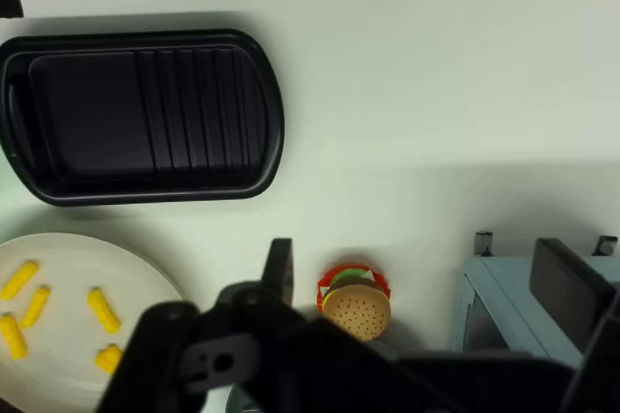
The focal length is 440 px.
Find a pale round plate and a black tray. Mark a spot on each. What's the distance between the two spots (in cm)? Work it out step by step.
Pale round plate: at (52, 381), depth ≈ 52.0 cm
Black tray: at (138, 119), depth ≈ 41.8 cm
Offset across the image ≈ 32.4 cm
Depth offset = 52.0 - 41.8 = 10.2 cm
Total distance = sqrt(offset across the image^2 + depth offset^2) = sqrt(32.4^2 + 10.2^2) = 34.0 cm
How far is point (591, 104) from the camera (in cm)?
42.2
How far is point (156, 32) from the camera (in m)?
0.387
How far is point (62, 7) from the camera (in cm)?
38.7
